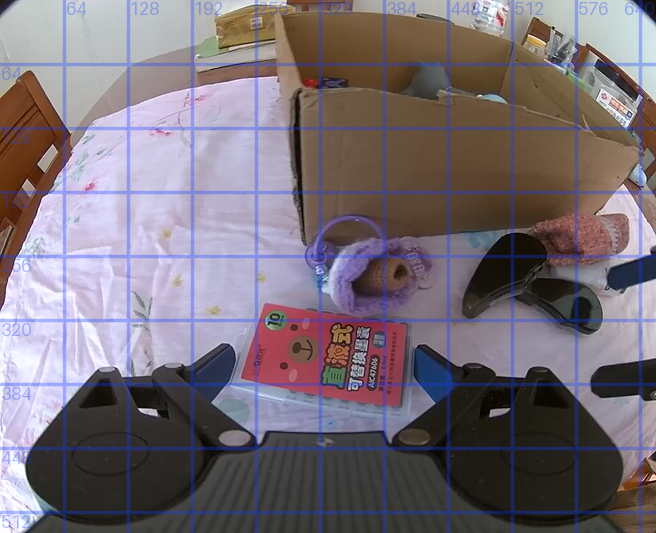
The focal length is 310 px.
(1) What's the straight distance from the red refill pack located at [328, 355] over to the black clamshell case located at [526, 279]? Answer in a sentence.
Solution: From the red refill pack located at [328, 355] to the black clamshell case located at [526, 279] it is 0.130m.
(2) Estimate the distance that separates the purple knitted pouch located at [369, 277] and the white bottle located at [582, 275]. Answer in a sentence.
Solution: The real-world distance between the purple knitted pouch located at [369, 277] and the white bottle located at [582, 275] is approximately 0.176m.
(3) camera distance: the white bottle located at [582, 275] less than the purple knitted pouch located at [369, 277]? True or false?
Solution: false
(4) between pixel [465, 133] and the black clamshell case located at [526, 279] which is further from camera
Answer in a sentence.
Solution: For pixel [465, 133] versus the black clamshell case located at [526, 279], the deeper object is the black clamshell case located at [526, 279].
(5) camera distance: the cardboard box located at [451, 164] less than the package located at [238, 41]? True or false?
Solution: true
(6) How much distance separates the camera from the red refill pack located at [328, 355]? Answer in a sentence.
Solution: The z-distance from the camera to the red refill pack located at [328, 355] is 0.140m.
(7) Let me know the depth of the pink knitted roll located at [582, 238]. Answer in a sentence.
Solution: Measured from the camera, the pink knitted roll located at [582, 238] is 0.138m away.
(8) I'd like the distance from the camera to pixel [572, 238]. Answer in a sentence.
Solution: In camera coordinates, pixel [572, 238] has a depth of 0.147m.
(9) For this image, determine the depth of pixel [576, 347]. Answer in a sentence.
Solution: Along the camera's viewing axis, pixel [576, 347] is 0.157m out.
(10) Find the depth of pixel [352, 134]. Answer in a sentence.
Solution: The camera is separated from pixel [352, 134] by 0.119m.
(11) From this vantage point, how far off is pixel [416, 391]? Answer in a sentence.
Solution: Relative to the camera, pixel [416, 391] sits at a depth of 0.144m.
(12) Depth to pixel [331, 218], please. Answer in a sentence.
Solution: Measured from the camera, pixel [331, 218] is 0.168m away.
